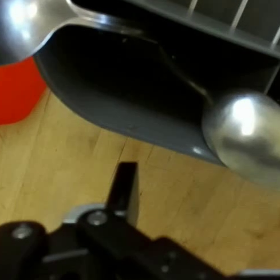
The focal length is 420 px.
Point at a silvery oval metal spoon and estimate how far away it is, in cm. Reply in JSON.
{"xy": [259, 140], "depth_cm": 17.0}
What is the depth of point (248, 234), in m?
0.41
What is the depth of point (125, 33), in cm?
18.3
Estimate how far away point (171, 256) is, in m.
0.09
